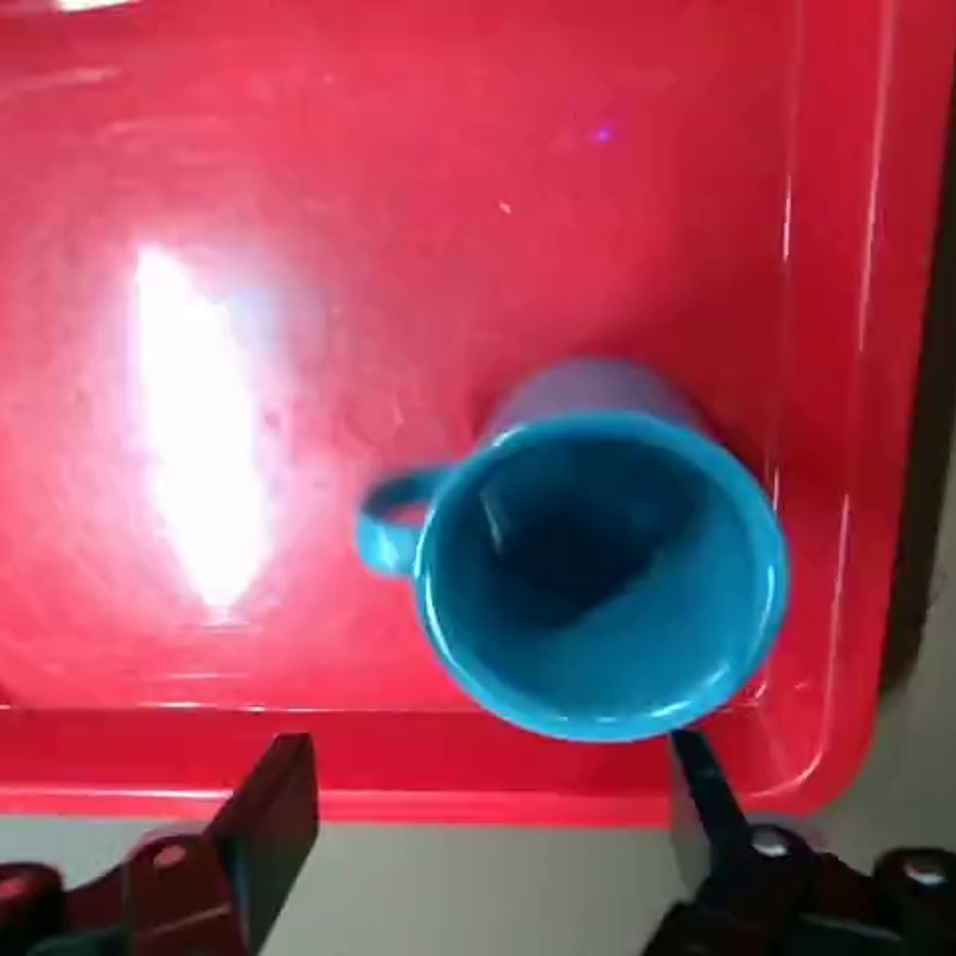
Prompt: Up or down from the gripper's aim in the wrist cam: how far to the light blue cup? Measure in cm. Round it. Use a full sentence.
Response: Looking through the wrist camera, the vertical separation between the gripper's forward line and the light blue cup is 2 centimetres up.

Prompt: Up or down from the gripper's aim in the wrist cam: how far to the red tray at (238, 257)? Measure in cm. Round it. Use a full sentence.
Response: Looking through the wrist camera, the vertical separation between the gripper's forward line and the red tray is 11 centimetres up.

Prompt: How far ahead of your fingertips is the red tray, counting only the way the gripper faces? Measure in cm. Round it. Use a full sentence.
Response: To be level with the red tray, the gripper must still advance 6 centimetres.

